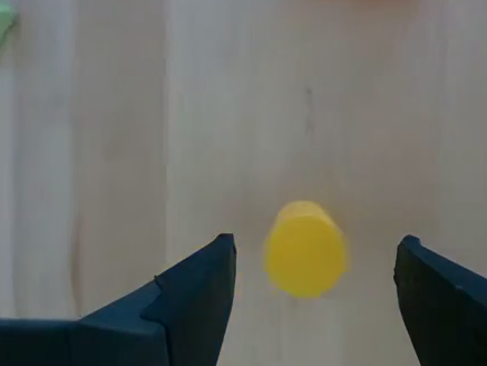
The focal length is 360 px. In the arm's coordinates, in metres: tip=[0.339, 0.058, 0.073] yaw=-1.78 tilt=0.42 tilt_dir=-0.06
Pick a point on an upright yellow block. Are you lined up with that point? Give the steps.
Upright yellow block: at (304, 249)
Spot straight below the gripper: (313, 250)
Gap right in the image ≈ -0.003 m
Gap up in the image ≈ 0.000 m
Image right, in the arm's axes = (cos(yaw), sin(yaw)) = (cos(-1.78), sin(-1.78)) = (-0.208, -0.978)
Image up, in the arm's axes = (-sin(yaw), cos(yaw)) = (0.978, -0.208)
Move = gap right × image right + gap up × image up = -0.003 × (-0.208, -0.978) + 0.000 × (0.978, -0.208) = (0.001, 0.003) m
Goal = tip + move = (0.339, 0.058) + (0.001, 0.003) = (0.340, 0.061) m
Distance to move = √(0.001² + 0.003²) = 0.003 m
Lined up (within 0.02 m)? 0.003 < 0.02, so yes
